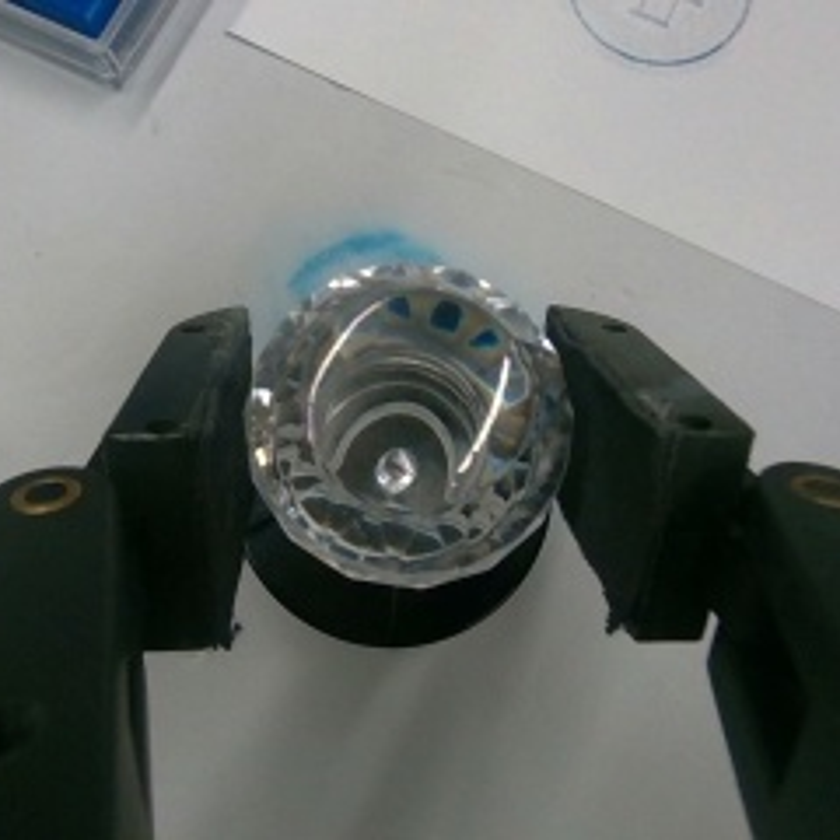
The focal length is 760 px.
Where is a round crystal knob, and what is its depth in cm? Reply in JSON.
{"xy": [411, 418], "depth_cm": 10.6}
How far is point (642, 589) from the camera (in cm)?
8.6
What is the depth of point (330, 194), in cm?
15.9
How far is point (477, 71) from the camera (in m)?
0.163
